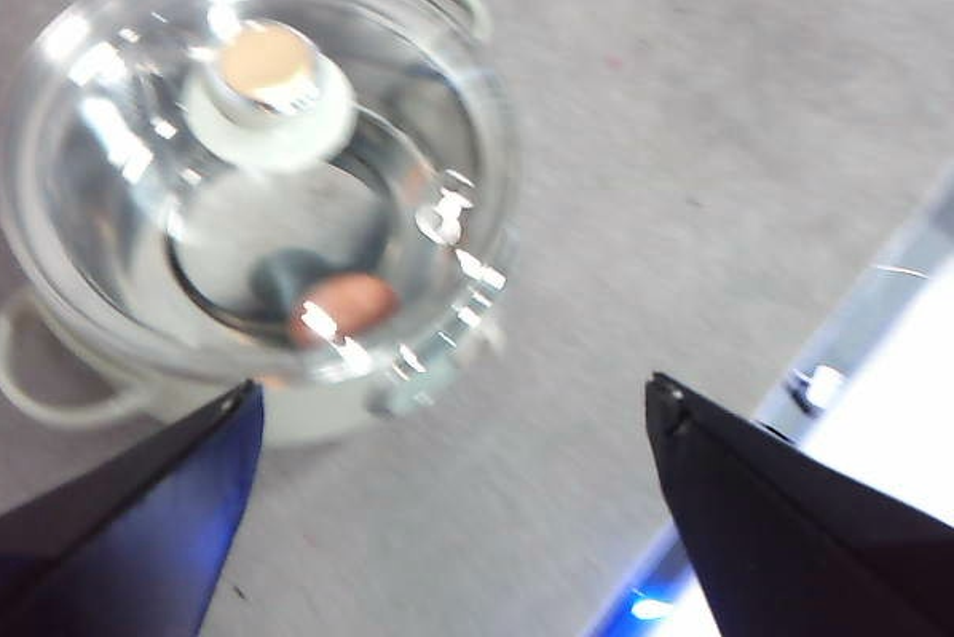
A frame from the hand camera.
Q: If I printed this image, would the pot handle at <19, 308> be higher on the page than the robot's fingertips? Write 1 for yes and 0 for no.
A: 1
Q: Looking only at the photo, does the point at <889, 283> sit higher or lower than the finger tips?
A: higher
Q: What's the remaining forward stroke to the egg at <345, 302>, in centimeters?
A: 23.8 centimeters
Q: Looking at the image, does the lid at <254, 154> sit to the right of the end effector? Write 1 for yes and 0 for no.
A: 0
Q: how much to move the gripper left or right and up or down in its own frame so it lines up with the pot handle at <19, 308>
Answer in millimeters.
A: 189 millimeters left, 61 millimeters down
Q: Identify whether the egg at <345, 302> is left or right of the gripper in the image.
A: left
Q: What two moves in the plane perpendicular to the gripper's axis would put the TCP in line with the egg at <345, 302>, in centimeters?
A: 5.9 centimeters left, 8.8 centimeters down
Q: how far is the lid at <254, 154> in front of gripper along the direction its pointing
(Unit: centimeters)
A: 18.9 centimeters
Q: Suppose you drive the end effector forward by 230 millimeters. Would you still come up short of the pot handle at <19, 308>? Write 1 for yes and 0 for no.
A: 0
